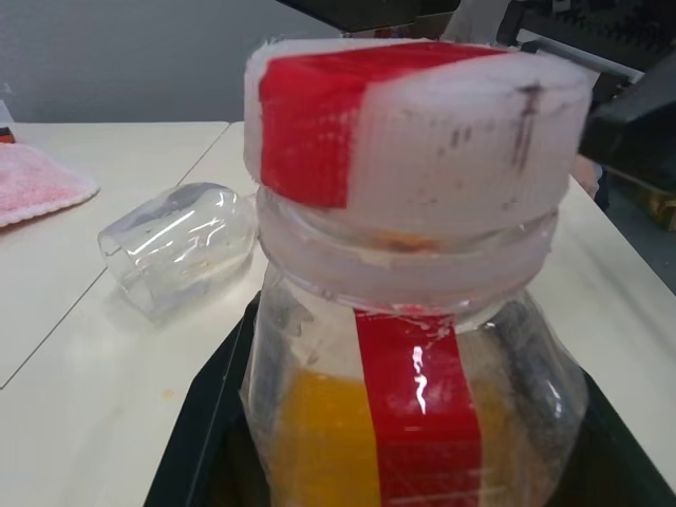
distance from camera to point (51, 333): 263 mm
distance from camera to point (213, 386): 66 mm
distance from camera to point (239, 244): 292 mm
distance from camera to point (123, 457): 193 mm
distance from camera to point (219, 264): 283 mm
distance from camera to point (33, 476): 187 mm
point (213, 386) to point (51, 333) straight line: 257 mm
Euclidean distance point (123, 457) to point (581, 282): 294 mm
